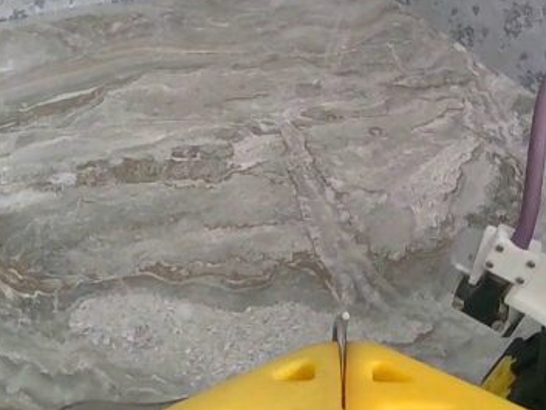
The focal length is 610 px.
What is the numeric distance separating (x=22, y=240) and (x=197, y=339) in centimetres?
12.8

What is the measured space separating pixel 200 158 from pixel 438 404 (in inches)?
16.50

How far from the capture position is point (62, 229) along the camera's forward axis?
409 mm

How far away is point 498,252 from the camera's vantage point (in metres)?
0.243

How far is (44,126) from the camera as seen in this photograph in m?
0.472

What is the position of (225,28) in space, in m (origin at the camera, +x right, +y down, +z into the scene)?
(-0.049, -0.183, 0.623)

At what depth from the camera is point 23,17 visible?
1.916ft

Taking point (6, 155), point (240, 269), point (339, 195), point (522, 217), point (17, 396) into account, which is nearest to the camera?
point (522, 217)

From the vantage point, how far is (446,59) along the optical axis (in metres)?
0.673

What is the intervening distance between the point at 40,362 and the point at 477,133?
0.429 meters

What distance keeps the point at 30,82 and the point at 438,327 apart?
1.213 feet

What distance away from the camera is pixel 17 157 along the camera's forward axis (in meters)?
0.445

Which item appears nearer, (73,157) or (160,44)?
(73,157)

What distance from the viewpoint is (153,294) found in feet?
1.273

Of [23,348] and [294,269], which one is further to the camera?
[294,269]

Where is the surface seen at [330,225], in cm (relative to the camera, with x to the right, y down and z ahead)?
(4.4, 1.4, 45.7)

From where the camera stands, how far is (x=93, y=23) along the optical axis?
581 mm
